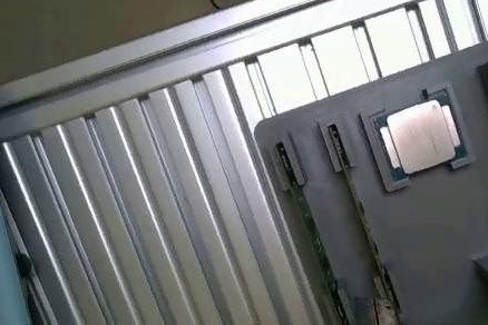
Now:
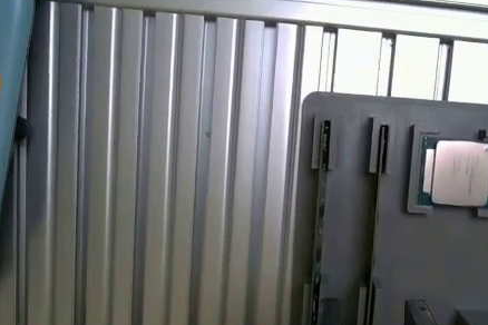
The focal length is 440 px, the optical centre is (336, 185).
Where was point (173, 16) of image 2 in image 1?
[110, 109]
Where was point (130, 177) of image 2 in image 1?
[135, 264]
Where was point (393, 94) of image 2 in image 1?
[331, 92]
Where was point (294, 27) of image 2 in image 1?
[218, 72]
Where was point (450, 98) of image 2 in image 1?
[384, 73]
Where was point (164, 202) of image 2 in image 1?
[173, 273]
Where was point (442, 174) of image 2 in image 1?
[404, 144]
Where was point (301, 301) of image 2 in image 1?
[330, 310]
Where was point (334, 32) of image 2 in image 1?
[256, 61]
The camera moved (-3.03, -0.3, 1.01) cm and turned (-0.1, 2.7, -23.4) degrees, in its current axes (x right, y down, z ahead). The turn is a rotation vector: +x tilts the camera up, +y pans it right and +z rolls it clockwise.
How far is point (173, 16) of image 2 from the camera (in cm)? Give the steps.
Same point in image 1: (110, 109)
Lens distortion: small
Without the rotation = (110, 109) rotated by (0.1, -2.7, 23.4) degrees = (134, 17)
Parallax in x = 134 - 173 = -39 px
Pixels from centre = 134 - 336 = -202 px
Depth = (focal length * move right - pixels from centre * move ahead) / parallax = (440 * (-3.03) - (-202) * 1.01) / (-39) = (-1333.2 - (-204.02)) / (-39) = -1129.18 / (-39) = 29.0 cm
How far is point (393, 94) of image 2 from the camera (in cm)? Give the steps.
Same point in image 1: (331, 92)
Lens distortion: small
Without the rotation = (331, 92) rotated by (0.1, -2.7, 23.4) degrees = (348, 93)
Parallax in x = 348 - 393 = -45 px
Pixels from centre = 348 - 336 = 12 px
Depth = (focal length * move right - pixels from centre * move ahead) / parallax = (440 * (-3.03) - 12 * 1.01) / (-45) = (-1333.2 - 12.12) / (-45) = -1345.32 / (-45) = 29.9 cm
